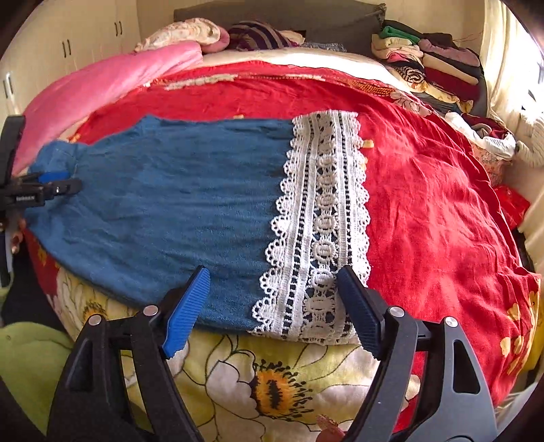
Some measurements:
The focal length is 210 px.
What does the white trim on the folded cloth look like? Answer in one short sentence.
It is a lacy band with small openwork holes and scalloped edges.
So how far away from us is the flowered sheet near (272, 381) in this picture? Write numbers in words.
Nine centimetres.
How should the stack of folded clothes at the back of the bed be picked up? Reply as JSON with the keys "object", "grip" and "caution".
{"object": "stack of folded clothes", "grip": "support it from underneath, or lift one folded piece at a time from the top", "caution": "keep it level so the pile does not topple or unfold"}
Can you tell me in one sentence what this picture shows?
A gripper reaches toward a dark blue garment and a folded cloth with white lace, laid out on a bed with red and floral covers and a pile of folded clothes behind.
